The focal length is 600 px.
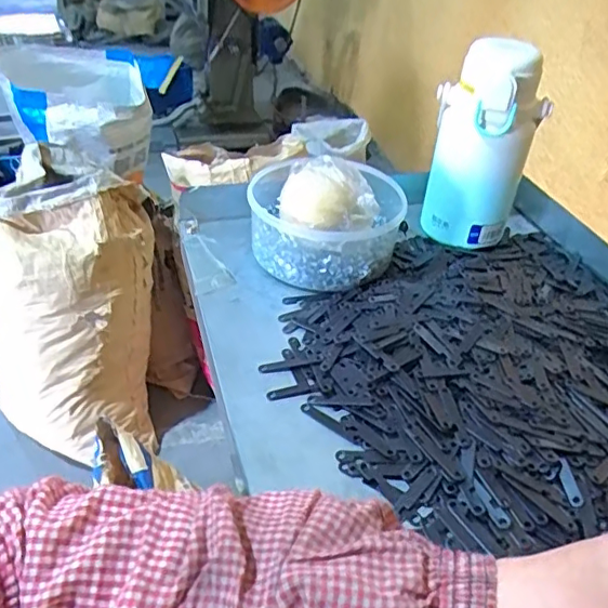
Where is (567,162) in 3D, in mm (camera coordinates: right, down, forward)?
(759, -407, 1740)

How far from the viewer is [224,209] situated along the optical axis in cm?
65.2

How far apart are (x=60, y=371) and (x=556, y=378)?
1066mm

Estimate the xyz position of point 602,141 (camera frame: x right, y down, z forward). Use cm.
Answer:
(78.2, -42.7, 158.5)

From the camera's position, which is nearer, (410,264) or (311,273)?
(311,273)

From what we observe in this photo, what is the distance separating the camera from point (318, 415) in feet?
1.439

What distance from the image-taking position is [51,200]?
1.145 m

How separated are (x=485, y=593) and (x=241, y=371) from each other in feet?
0.871

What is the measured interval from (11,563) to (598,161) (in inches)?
66.36

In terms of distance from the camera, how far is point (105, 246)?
1.201m

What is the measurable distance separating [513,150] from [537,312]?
0.165 metres

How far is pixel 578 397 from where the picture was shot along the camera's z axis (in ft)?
1.479

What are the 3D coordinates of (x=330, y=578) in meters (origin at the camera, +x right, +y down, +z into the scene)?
(0.011, 0.112, 0.247)

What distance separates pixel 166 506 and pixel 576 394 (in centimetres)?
31.7

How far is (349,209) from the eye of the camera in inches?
20.98

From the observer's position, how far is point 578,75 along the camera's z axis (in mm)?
1648

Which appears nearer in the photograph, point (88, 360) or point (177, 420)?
point (88, 360)

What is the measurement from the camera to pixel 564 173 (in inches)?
69.36

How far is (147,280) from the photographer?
1351 millimetres

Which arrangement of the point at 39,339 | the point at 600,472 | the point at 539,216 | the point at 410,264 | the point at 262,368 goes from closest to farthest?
the point at 600,472
the point at 262,368
the point at 410,264
the point at 539,216
the point at 39,339

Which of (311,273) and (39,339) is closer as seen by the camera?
(311,273)

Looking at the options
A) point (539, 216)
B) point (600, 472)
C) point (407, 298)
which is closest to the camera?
point (600, 472)

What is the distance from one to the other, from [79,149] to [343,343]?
4.233 feet
